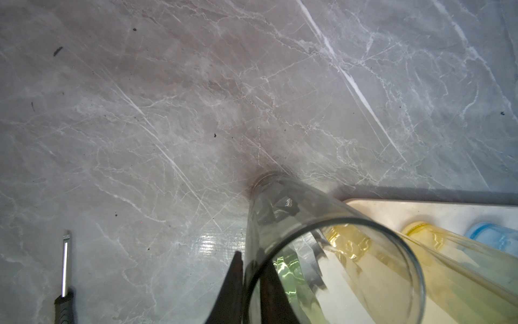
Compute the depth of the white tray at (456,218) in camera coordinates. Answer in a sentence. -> The camera's distance to the white tray at (456,218) comes out to 0.233 metres.
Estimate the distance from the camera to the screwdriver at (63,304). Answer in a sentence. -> The distance between the lens and the screwdriver at (63,304) is 0.205 metres.
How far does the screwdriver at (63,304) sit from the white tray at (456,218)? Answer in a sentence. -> The distance separating the white tray at (456,218) and the screwdriver at (63,304) is roughly 0.484 metres.
